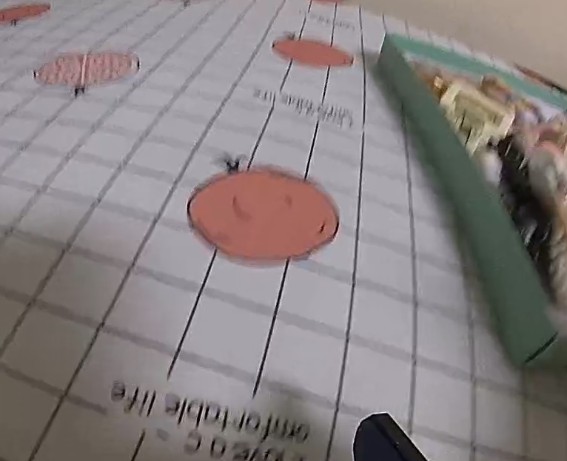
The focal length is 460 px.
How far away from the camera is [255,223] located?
0.20 metres

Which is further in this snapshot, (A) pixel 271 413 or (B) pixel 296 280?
(B) pixel 296 280

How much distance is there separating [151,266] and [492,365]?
15.1cm

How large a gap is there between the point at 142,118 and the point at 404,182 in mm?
153

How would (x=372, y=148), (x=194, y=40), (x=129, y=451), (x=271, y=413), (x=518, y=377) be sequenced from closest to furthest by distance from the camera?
(x=129, y=451)
(x=271, y=413)
(x=518, y=377)
(x=372, y=148)
(x=194, y=40)

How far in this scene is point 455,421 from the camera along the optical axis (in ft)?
0.51

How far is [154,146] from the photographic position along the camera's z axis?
230 millimetres

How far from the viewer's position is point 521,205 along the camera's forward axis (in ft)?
0.73

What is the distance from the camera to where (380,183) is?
248 mm

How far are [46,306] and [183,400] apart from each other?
63mm

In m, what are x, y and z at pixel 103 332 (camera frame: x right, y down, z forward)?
(-0.062, 0.036, 0.147)

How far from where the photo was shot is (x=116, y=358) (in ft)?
0.46

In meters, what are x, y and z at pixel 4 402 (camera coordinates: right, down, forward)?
(-0.088, 0.055, 0.118)

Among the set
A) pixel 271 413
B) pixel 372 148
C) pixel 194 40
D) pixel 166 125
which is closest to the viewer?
pixel 271 413

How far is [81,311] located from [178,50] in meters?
0.24

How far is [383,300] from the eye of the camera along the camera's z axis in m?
0.19

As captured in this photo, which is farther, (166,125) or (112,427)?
(166,125)

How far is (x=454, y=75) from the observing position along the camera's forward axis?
0.33m

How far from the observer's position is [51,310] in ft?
0.48

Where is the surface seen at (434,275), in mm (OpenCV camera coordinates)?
(73, 19, 207)

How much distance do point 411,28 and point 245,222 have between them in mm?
438

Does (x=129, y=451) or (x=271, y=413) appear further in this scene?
(x=271, y=413)

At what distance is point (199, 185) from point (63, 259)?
7.5 centimetres
